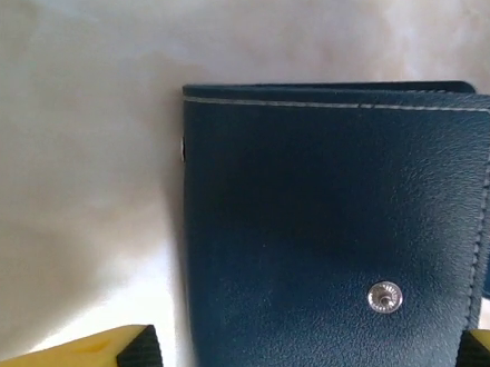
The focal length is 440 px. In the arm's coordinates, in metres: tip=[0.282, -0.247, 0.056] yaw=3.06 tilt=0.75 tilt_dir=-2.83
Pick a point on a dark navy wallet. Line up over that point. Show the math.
Dark navy wallet: at (341, 199)
Going straight down, the gripper lands at: (254, 314)
Offset right in the image ≈ 0.016 m
Offset up in the image ≈ 0.030 m
Image right, in the arm's axes = (cos(yaw), sin(yaw)) = (cos(3.06), sin(3.06)) = (-0.997, 0.082)
Image up, in the arm's axes = (-sin(yaw), cos(yaw)) = (-0.082, -0.997)
Move = offset right · image right + offset up · image up = 0.016 · (-0.997, 0.082) + 0.030 · (-0.082, -0.997) = (-0.018, -0.029) m
Goal = tip + move = (0.282, -0.247) + (-0.018, -0.029) = (0.264, -0.276) m
Distance to move = √((-0.018)² + (-0.029)²) = 0.034 m
Lined up before moving (within 0.02 m)? 0.034 ≥ 0.02, so no
